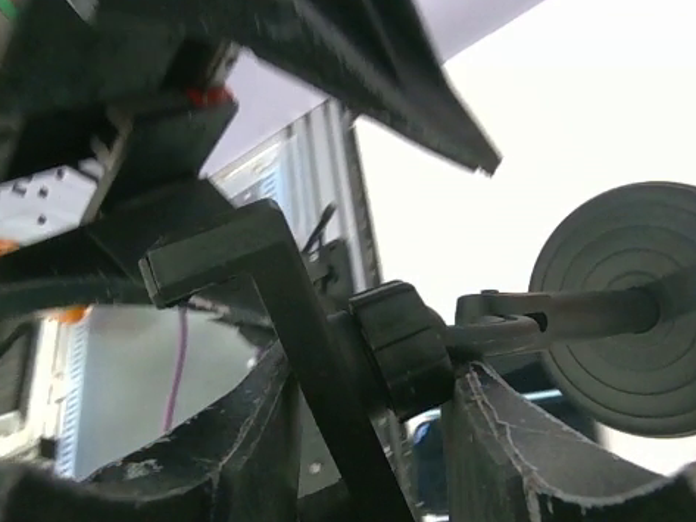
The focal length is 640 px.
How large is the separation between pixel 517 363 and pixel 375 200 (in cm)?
25.7

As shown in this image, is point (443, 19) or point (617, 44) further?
point (443, 19)

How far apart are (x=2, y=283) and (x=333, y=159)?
58.4cm

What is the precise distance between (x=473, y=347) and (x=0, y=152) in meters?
0.126

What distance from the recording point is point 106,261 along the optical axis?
0.206 m

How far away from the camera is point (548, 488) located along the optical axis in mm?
61

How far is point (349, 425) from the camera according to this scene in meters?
0.120

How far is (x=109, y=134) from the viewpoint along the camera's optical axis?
0.647 feet

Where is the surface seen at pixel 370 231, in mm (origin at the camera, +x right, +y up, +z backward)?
(24, 30, -666)

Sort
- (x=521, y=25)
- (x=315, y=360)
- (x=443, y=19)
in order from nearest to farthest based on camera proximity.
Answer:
(x=315, y=360) < (x=521, y=25) < (x=443, y=19)

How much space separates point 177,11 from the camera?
13.4 cm

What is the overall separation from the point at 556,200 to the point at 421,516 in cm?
28.7

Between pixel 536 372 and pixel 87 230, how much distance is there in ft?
1.207

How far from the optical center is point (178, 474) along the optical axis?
0.236 ft

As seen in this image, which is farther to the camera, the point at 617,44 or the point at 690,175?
the point at 617,44

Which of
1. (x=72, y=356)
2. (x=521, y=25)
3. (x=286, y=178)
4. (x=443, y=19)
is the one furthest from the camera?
(x=72, y=356)

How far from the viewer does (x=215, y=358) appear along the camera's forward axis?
73.2cm

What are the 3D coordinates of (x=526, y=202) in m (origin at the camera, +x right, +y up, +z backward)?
(0.160, 0.052, -0.563)

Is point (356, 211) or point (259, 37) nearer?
point (259, 37)

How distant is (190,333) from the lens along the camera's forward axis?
77.9cm

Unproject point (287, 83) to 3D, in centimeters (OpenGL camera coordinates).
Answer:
(-7.1, 21.5, -78.1)

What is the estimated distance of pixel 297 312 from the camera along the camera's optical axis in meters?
0.117

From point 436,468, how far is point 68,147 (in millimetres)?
399
